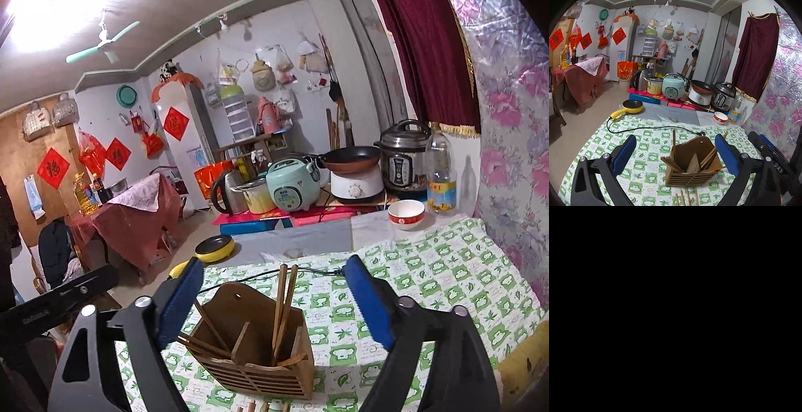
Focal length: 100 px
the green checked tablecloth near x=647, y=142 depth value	410 millimeters.
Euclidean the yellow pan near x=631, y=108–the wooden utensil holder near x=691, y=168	513 millimeters.
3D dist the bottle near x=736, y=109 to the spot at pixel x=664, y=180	728 millimeters.
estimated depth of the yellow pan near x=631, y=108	587 millimeters.
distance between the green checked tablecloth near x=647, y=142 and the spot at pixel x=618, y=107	1199 millimeters.
